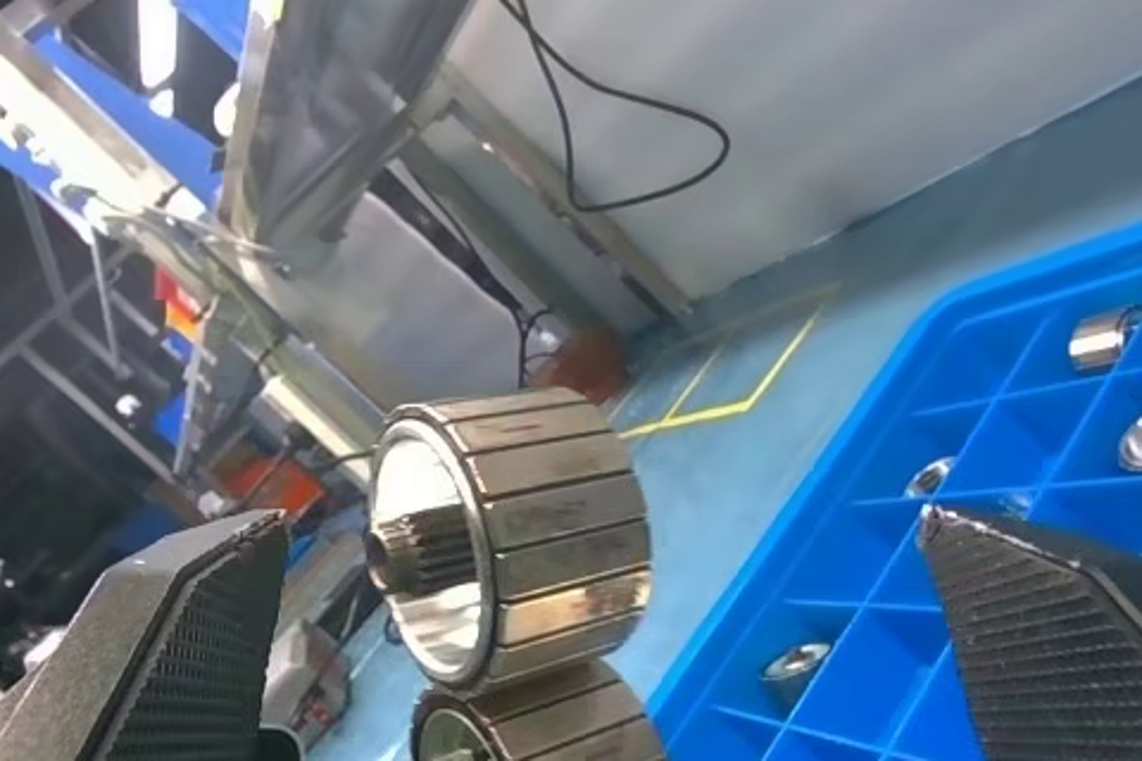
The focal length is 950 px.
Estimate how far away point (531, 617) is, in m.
0.110
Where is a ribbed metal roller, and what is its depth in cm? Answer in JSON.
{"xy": [505, 541], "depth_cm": 10.7}
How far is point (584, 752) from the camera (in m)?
0.118
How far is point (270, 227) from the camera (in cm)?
96.5
